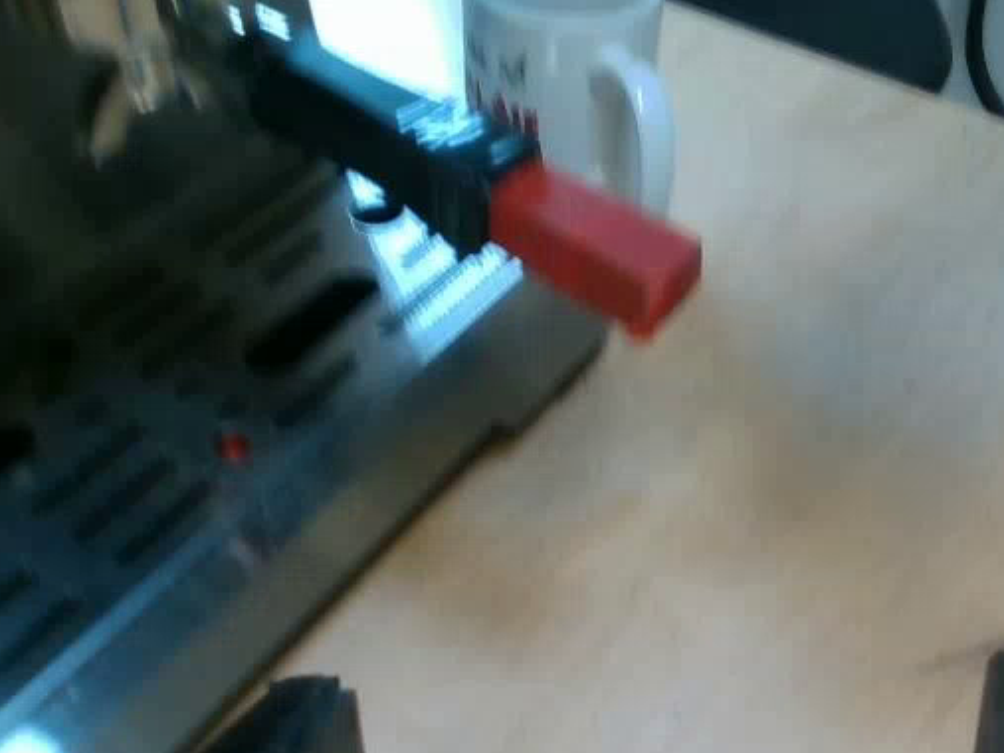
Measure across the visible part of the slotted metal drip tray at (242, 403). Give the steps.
Actual size ≈ 12.6 cm
Edge pixels: (26, 339), (301, 624)
Apparent size = sqrt((301 - 26)^2 + (624 - 339)^2) = 396 px
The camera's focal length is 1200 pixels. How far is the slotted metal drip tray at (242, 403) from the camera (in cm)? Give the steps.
Distance = focal length * actual size / apparent size = 1200 * 12.6 / 396 = 38.2 cm
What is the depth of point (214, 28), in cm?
30.1
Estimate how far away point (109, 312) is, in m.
0.383
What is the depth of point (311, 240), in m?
0.415
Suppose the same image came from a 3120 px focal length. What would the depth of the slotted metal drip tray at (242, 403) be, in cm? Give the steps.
Distance = focal length * actual size / apparent size = 3120 * 12.6 / 396 = 99.3 cm
